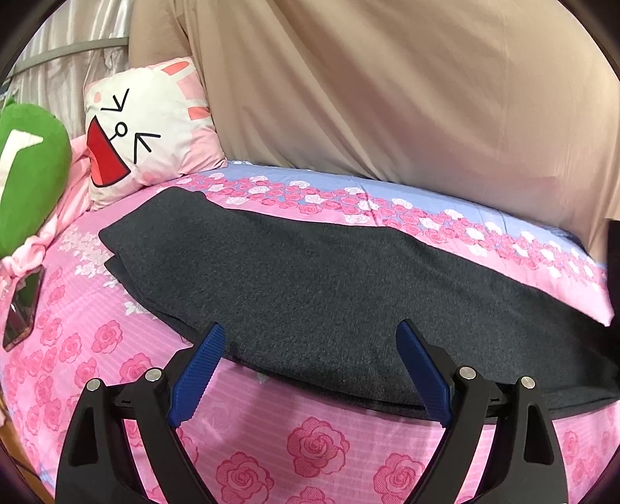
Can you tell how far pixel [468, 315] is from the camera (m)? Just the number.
0.192
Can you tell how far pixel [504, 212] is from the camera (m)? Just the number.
0.403
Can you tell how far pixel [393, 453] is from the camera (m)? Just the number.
0.105
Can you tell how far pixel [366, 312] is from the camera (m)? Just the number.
0.193
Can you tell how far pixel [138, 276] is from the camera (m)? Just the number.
0.176
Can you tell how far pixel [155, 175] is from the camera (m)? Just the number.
0.425
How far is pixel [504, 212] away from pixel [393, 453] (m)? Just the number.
0.535
